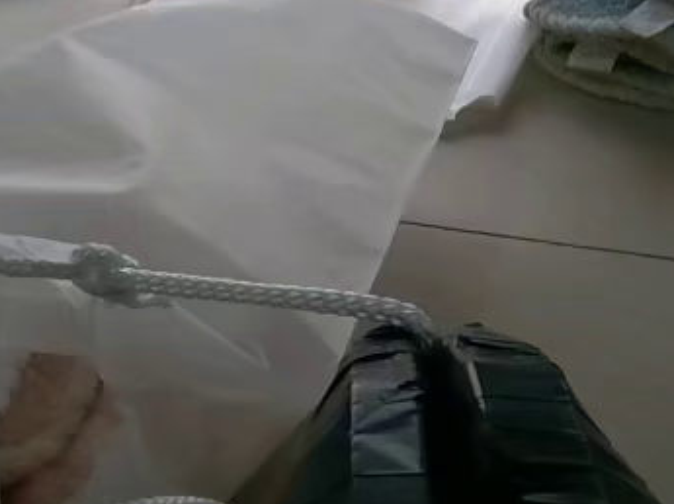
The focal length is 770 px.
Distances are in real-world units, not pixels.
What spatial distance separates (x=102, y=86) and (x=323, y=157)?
0.056 meters

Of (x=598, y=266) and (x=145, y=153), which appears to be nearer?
(x=145, y=153)

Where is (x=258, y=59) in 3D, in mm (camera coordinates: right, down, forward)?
(-22, -53, 213)

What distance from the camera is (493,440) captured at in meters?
0.065

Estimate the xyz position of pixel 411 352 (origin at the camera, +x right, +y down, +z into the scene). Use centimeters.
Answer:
(0.8, 1.1, 8.4)

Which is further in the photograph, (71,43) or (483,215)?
(483,215)

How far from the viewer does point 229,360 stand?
0.459ft

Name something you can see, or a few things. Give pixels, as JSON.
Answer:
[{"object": "white cords", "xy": [219, 292]}]

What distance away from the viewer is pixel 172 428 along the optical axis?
0.453 feet

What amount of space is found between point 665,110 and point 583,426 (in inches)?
12.48

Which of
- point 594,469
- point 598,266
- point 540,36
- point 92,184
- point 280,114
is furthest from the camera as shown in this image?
point 540,36

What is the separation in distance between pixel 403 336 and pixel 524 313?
160mm

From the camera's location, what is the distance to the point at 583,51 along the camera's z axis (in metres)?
0.360

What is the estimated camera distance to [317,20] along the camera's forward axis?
0.766ft

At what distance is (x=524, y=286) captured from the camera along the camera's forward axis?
25.1 cm

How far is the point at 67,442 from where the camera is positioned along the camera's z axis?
13.5 centimetres

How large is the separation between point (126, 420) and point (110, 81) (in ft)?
0.305

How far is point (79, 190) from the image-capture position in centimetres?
15.1
